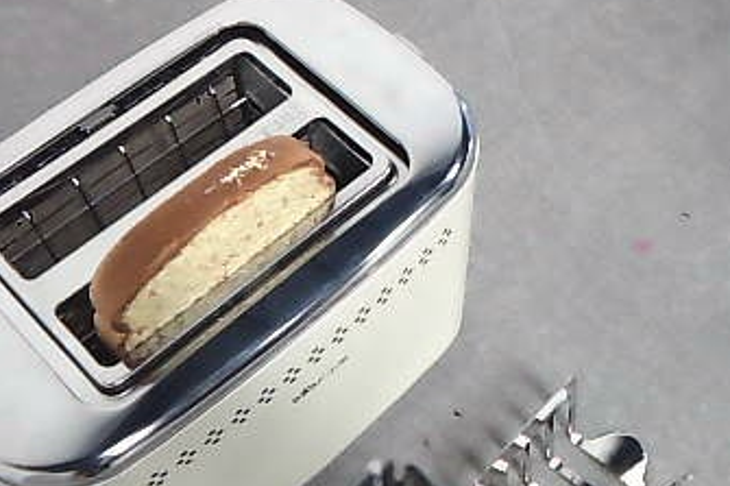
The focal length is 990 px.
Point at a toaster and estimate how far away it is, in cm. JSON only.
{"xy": [186, 410], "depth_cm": 37.0}
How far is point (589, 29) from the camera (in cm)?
69.3
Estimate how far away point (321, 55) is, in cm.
45.1
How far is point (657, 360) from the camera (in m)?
0.569
